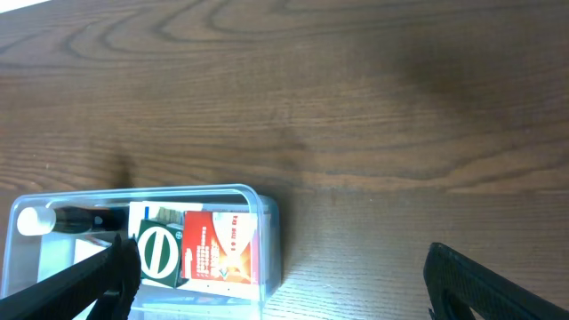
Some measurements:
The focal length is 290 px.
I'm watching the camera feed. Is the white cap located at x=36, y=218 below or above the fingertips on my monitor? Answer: above
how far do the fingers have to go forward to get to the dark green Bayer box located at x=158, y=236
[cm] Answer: 18.3 cm
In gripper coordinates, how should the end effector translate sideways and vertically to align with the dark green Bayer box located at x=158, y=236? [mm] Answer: left 139 mm and down 140 mm
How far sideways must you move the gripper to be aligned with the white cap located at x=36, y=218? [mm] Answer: left 260 mm
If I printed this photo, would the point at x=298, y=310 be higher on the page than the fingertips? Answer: no
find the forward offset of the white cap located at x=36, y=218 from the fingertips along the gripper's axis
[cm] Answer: 17.5 cm
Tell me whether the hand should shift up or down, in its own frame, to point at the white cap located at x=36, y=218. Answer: down
